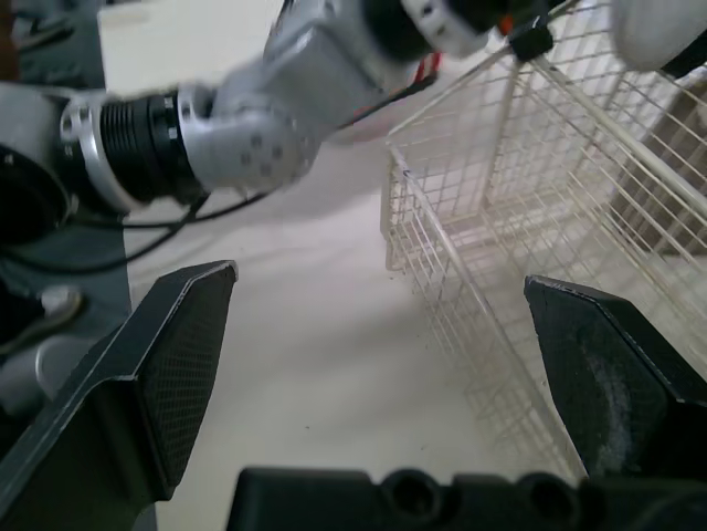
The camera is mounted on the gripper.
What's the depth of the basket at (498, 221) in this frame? about 0.301 metres
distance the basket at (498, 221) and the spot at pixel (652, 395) about 0.250 metres
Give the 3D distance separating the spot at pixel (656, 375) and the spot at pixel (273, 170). about 0.180 metres
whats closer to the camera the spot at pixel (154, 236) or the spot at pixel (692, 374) the spot at pixel (692, 374)
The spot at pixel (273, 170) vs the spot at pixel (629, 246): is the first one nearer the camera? yes
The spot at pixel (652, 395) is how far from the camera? about 0.062 metres
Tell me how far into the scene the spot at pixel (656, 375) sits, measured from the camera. about 0.062 metres
